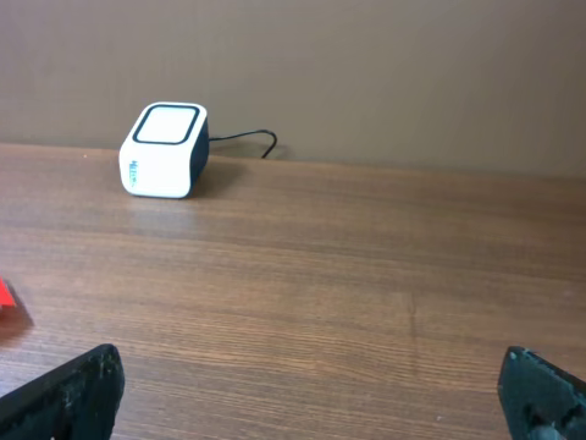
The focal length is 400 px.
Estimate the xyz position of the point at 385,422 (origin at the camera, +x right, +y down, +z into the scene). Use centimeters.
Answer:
(6.0, 13.0, 25.2)

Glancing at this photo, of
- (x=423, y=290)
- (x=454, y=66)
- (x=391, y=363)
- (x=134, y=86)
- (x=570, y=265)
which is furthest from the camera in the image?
(x=134, y=86)

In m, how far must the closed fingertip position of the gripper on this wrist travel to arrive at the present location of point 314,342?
0.22

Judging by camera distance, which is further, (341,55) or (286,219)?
(341,55)

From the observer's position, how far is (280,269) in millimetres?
385

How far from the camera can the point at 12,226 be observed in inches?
17.51

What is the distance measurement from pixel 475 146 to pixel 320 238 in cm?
31.1

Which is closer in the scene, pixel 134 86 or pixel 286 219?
pixel 286 219

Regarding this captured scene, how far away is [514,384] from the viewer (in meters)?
0.09

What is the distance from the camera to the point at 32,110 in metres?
0.65

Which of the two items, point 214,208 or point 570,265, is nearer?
point 570,265

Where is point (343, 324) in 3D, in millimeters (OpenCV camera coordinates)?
(42, 86, 324)

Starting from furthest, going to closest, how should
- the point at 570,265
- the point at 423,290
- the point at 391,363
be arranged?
the point at 570,265
the point at 423,290
the point at 391,363

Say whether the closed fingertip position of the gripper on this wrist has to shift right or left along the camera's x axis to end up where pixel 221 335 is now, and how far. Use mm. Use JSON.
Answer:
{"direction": "left", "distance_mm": 60}

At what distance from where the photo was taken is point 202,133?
0.52m

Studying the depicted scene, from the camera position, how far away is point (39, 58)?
0.60m

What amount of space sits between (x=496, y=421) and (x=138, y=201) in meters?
0.43

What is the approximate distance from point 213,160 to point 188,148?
0.408ft

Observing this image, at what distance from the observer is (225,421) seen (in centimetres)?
25.3

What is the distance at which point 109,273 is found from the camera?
1.240 ft

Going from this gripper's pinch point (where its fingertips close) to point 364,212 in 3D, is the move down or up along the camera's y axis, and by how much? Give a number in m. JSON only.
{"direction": "up", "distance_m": 0.044}

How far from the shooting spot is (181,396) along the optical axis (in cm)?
26.9

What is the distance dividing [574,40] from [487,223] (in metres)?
0.27

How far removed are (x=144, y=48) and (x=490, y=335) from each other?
0.57m

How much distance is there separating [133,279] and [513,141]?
1.754 feet

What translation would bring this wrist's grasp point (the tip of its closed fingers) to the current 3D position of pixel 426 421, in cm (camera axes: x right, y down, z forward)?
(8.3, 9.6, 15.7)

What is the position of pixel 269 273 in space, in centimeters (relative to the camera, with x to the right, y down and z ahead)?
(-2.2, 5.1, 37.9)
